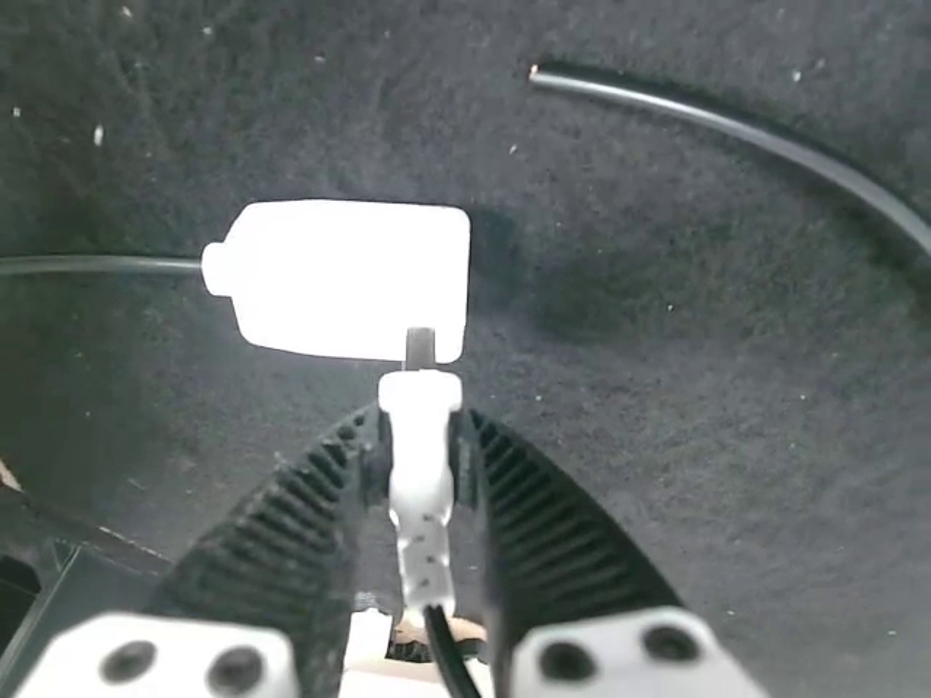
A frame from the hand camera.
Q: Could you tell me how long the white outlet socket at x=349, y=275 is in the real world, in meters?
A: approx. 0.053 meters
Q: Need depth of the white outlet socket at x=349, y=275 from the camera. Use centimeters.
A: approx. 12.8 centimeters
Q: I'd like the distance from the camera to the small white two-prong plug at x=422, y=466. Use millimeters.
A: approx. 124 millimeters
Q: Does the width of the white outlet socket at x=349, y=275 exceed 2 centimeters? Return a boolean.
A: true
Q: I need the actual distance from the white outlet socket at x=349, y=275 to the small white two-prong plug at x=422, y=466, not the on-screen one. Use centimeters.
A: approx. 3.9 centimeters
